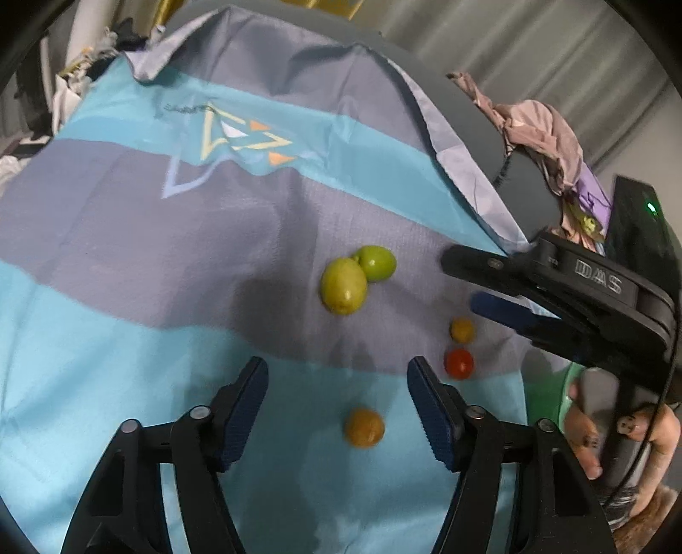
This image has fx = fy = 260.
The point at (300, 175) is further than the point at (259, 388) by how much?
The distance from the camera to the point at (300, 175) exceeds that to the point at (259, 388) by 12.2 cm.

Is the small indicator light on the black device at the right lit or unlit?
The indicator light is lit.

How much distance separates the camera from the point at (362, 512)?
From where the picture was taken, the point at (362, 512) is about 12.3 cm away.

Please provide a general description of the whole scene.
Five small, rounded, fruit-like objects in green, yellow-orange, orange and red lie on a striped blue and grey cloth. The black jaws of a gripper appear at the bottom of the view, and a hand holds another black device marked "DAS" at the right. Crumpled fabrics and a grey curtain-like surface are visible in the background.

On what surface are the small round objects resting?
They are resting on a cloth with wide blue and grey stripes.

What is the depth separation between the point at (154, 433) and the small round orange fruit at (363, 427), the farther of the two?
The distance from the camera to the small round orange fruit at (363, 427) minus the distance to the point at (154, 433) comes out to 8.7 cm.

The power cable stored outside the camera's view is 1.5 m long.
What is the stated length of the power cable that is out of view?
1.5 m

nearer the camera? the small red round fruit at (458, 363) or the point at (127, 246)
Depth-wise, of the small red round fruit at (458, 363) and the point at (127, 246), the nearer is the point at (127, 246).

